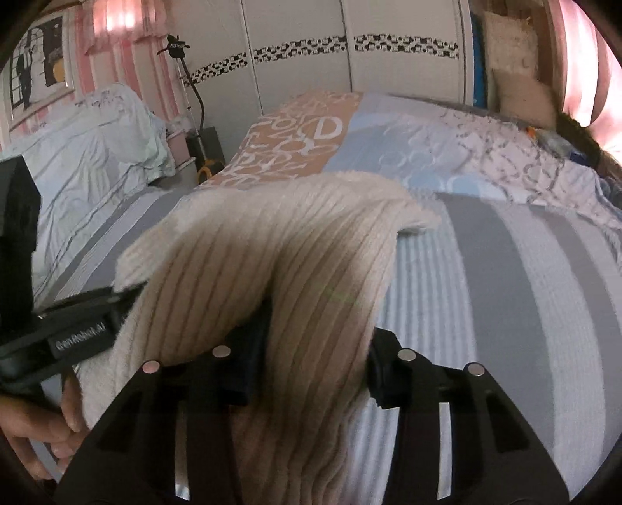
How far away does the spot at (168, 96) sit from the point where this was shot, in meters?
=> 2.015m
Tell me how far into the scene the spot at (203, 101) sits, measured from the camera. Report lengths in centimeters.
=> 216.5cm
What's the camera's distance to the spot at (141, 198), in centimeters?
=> 45.9cm
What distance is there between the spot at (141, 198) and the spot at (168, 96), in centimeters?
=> 259.8cm
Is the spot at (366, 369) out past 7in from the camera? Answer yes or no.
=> no
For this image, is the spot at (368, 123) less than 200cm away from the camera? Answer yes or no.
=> yes
